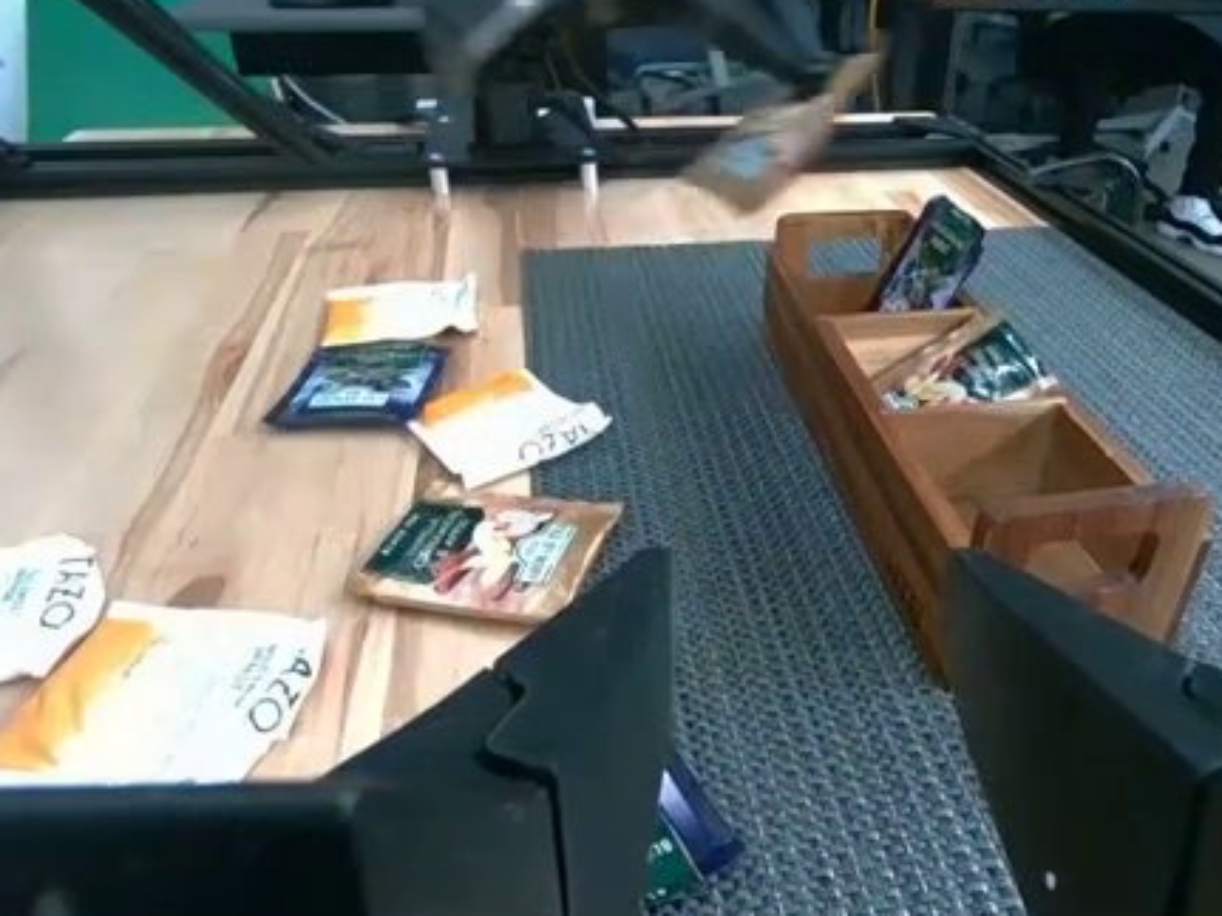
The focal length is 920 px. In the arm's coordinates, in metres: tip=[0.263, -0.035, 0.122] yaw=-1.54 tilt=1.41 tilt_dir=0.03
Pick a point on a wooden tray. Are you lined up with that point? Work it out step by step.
Wooden tray: at (1107, 537)
Spot straight below the gripper: below the picture
Gap right in the picture ≈ 0.096 m
Gap up in the picture ≈ 0.123 m
Picture right, in the arm's axes = (cos(yaw), sin(yaw)) = (cos(-1.54), sin(-1.54)) = (0.031, -1.000)
Picture up, in the arm's axes = (-sin(yaw), cos(yaw)) = (1.000, 0.031)
Move = gap right × picture right + gap up × picture up = 0.096 × (0.031, -1.000) + 0.123 × (1.000, 0.031) = (0.126, -0.092) m
New position = tip + move = (0.263, -0.035) + (0.126, -0.092) = (0.389, -0.127) m
Length of the move = √(0.126² + (-0.092)²) = 0.156 m
Lined up (within 0.02 m)? 0.156 ≥ 0.02, so no
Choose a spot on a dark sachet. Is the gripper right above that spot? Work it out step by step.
Dark sachet: at (364, 384)
Spot straight below the gripper: below the picture
Gap right in the picture ≈ -0.177 m
Gap up in the picture ≈ 0.284 m
Picture right, in the arm's axes = (cos(yaw), sin(yaw)) = (cos(-1.54), sin(-1.54)) = (0.031, -1.000)
Picture up, in the arm's axes = (-sin(yaw), cos(yaw)) = (1.000, 0.031)
Move = gap right × picture right + gap up × picture up = -0.177 × (0.031, -1.000) + 0.284 × (1.000, 0.031) = (0.279, 0.186) m
New position = tip + move = (0.263, -0.035) + (0.279, 0.186) = (0.542, 0.151) m
Length of the move = √(0.279² + 0.186²) = 0.335 m
Lined up (within 0.02 m)? 0.335 ≥ 0.02, so no
